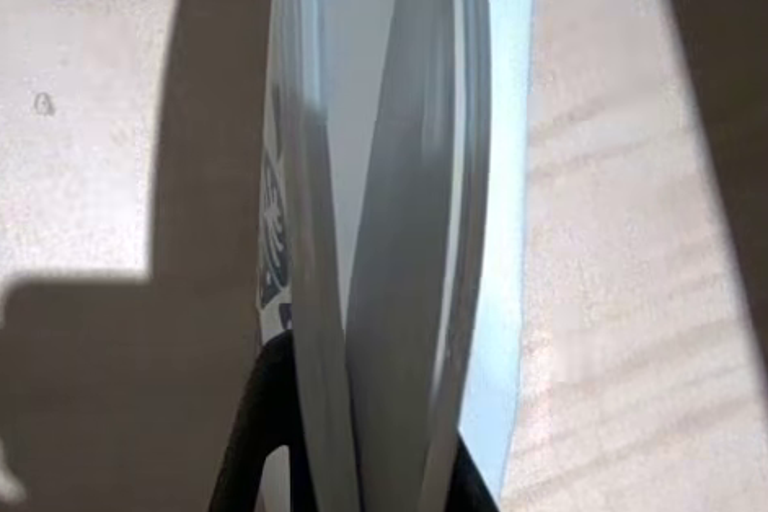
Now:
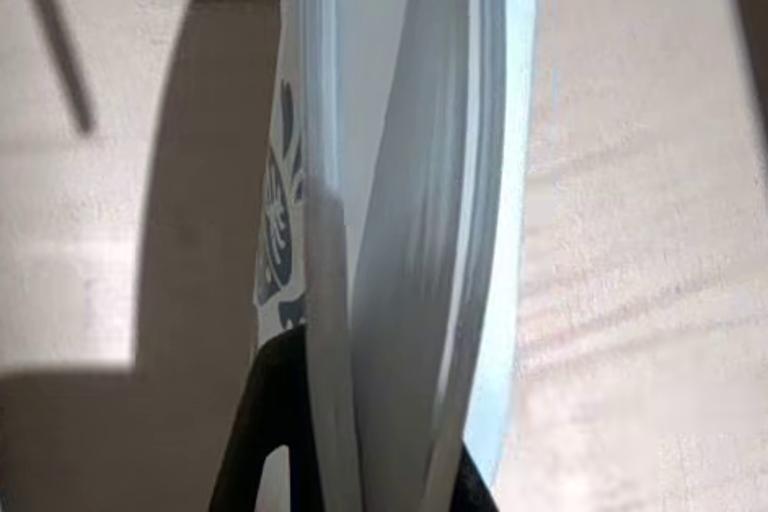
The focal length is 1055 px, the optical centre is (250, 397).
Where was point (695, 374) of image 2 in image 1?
[594, 203]
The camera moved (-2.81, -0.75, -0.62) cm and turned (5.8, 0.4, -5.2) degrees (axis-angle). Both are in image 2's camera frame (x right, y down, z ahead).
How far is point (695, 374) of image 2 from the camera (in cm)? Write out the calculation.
In image 1: (594, 203)
Lens distortion: small
Corrected for the turn = (594, 203) rotated by (-5.8, -0.4, 5.2) degrees = (593, 343)
Shift in x = 593 - 695 = -102 px
Pixels from centre = 593 - 250 = 343 px
Depth = (focal length * move right - pixels from centre * move ahead) / shift = (1055 * (-2.81) - 343 * (-0.62)) / (-102) = (-2964.55 - (-212.66)) / (-102) = -2751.89 / (-102) = 27.0 cm
